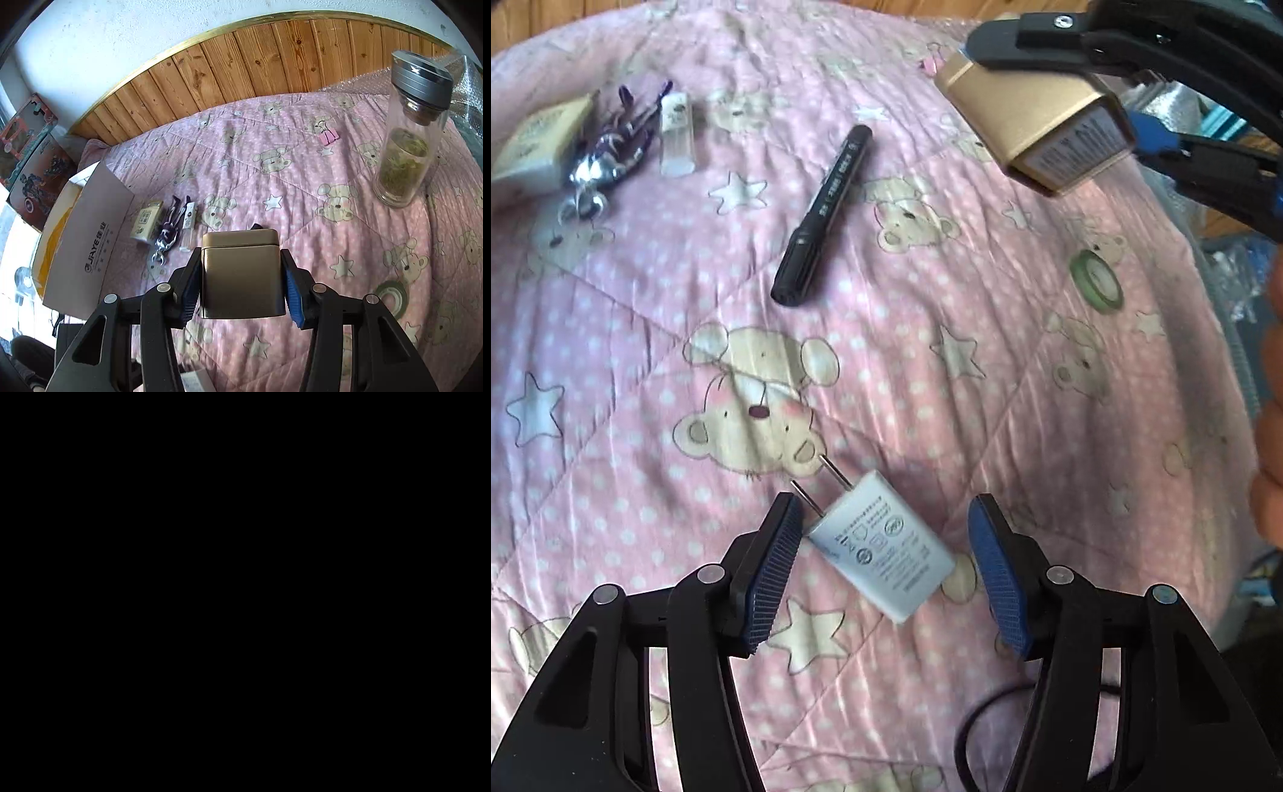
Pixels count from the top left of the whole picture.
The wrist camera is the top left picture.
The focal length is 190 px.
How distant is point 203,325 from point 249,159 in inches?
10.47

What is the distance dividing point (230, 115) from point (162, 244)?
346 millimetres

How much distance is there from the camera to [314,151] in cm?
28.2

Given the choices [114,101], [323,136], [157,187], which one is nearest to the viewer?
[323,136]

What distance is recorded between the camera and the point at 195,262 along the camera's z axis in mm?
98

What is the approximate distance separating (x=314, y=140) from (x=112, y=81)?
2.193 feet

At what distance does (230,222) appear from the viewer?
257 mm

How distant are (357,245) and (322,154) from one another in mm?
158

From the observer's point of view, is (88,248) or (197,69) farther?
(197,69)

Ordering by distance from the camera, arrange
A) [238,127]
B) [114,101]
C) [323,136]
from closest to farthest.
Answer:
[323,136]
[238,127]
[114,101]

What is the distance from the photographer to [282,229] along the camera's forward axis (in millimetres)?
226

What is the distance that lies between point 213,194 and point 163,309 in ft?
0.794

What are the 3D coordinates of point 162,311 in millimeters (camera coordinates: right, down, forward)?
(-32, 43, 62)

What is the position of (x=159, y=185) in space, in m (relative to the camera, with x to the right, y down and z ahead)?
(-0.173, -0.039, 0.364)

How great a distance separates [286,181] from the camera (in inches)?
10.49

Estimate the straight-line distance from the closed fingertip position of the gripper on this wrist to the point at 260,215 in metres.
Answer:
0.123

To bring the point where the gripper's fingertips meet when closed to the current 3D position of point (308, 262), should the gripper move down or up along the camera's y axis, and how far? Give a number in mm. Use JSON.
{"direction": "down", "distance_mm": 29}

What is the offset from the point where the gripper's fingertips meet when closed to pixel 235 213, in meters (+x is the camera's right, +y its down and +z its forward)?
(-0.010, -0.024, 0.134)

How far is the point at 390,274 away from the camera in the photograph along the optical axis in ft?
0.477

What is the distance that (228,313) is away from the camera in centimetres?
8.6

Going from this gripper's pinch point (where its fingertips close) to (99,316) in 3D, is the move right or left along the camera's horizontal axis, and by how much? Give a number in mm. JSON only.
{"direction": "left", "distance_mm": 61}

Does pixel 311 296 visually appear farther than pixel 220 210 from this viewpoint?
No

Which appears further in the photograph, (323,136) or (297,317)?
(323,136)

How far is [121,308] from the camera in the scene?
0.203 ft

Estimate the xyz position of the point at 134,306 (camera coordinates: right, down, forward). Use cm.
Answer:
(-4.8, 4.7, 6.5)

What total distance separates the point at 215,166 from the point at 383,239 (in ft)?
0.967

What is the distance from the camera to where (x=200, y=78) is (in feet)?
1.374
